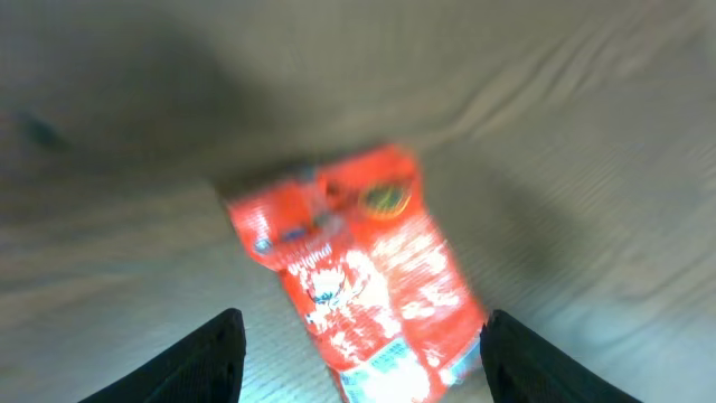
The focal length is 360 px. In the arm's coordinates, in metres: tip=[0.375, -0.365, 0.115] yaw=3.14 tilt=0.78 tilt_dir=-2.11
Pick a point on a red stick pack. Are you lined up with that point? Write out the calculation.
Red stick pack: at (337, 227)
Where the gripper would land if lowered straight down: (259, 299)
Offset right in the image ≈ 0.034 m
Offset up in the image ≈ 0.039 m
Image right, in the arm's axes = (cos(yaw), sin(yaw)) = (cos(3.14), sin(3.14)) = (-1.000, 0.002)
Image up, in the arm's axes = (-sin(yaw), cos(yaw)) = (-0.002, -1.000)
Move = offset right · image right + offset up · image up = 0.034 · (-1.000, 0.002) + 0.039 · (-0.002, -1.000) = (-0.034, -0.039) m
New position = tip + move = (0.375, -0.365) + (-0.034, -0.039) = (0.341, -0.404) m
Length of the move = √((-0.034)² + (-0.039)²) = 0.052 m
Lined up (within 0.02 m)? 0.052 ≥ 0.02, so no
